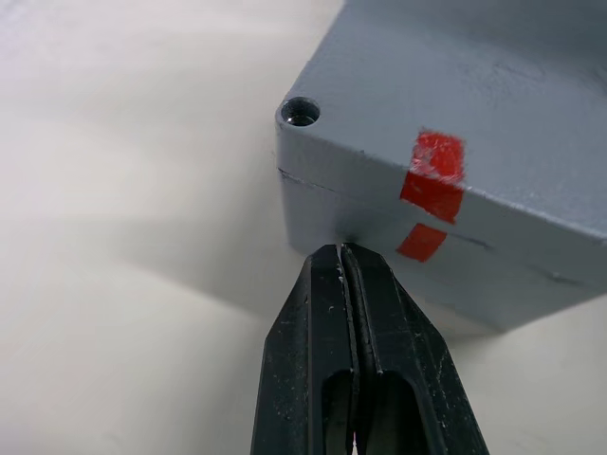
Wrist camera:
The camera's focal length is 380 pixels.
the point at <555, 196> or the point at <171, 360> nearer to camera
The point at <555, 196>
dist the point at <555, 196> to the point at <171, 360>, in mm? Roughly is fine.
97 millimeters
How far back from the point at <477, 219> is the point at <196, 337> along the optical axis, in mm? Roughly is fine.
37 millimeters
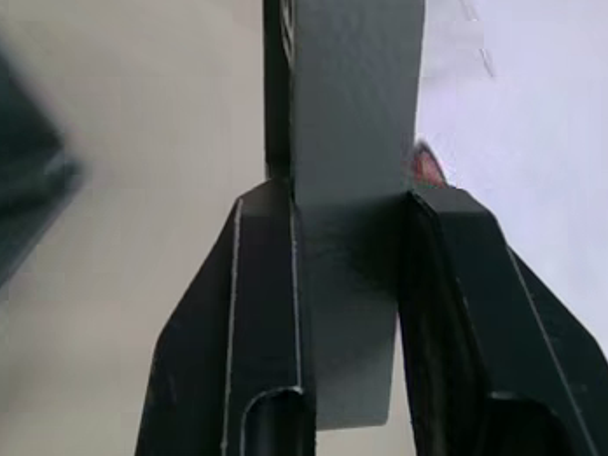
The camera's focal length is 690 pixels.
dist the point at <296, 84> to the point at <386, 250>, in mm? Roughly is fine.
25 millimeters
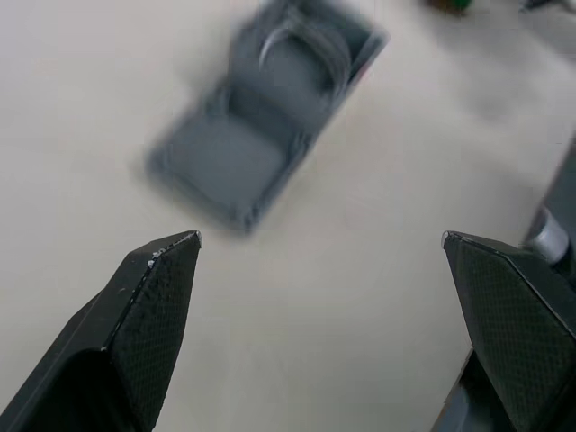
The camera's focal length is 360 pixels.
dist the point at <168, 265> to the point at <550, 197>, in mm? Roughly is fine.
308 millimeters
